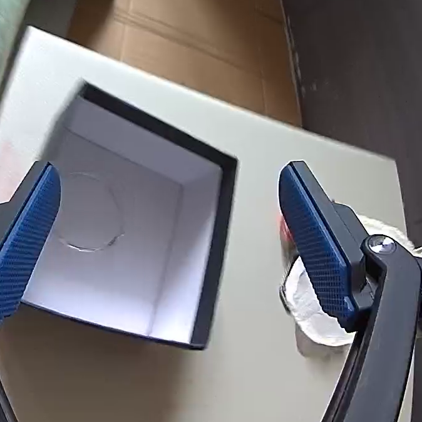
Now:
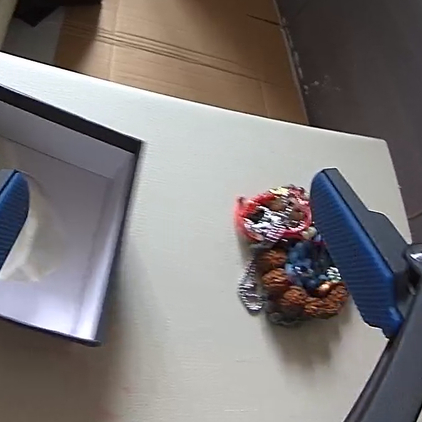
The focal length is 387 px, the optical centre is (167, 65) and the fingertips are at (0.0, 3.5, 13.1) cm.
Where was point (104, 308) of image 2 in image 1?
[199, 312]
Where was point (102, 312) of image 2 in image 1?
[198, 316]
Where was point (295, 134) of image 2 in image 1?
[316, 144]
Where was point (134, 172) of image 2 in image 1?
[228, 185]
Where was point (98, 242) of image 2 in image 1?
[179, 247]
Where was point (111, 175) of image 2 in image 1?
[184, 181]
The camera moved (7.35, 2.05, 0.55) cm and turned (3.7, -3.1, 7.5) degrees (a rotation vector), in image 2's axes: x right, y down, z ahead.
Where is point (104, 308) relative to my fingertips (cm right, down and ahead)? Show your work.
Same point in image 1: (199, 312)
Lens distortion: too large to triangulate
Depth ~ 14.9 cm
Right of the camera ~ -2.9 cm
Down from the camera ~ 11.1 cm
Offset = (right, down, depth) - fingertips = (-2.9, 11.1, 14.9) - (0.0, 3.5, 13.1) = (-2.9, 7.6, 1.8) cm
If I closed now, would that point be between the fingertips? no
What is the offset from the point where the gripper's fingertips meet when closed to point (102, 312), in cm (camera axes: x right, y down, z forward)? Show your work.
Same point in image 1: (198, 316)
Lens distortion: too large to triangulate
Depth ~ 14.7 cm
Right of the camera ~ -2.9 cm
Down from the camera ~ 11.2 cm
Offset = (right, down, depth) - fingertips = (-2.9, 11.2, 14.7) - (0.0, 3.5, 13.1) = (-2.9, 7.7, 1.6) cm
If I closed now, would that point be between the fingertips? no
